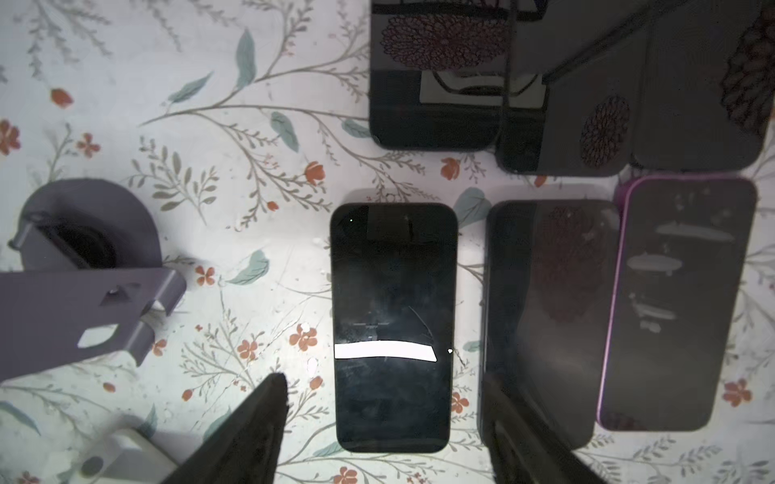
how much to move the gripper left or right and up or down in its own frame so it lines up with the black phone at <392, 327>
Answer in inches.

0.2 in right and 1.3 in down

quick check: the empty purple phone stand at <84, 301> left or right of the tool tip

left

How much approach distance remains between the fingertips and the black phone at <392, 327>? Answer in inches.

roughly 2.4 in

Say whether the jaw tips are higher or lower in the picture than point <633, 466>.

higher

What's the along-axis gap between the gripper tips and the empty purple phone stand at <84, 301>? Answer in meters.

roughly 0.038 m

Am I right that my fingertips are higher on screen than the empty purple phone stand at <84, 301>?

no

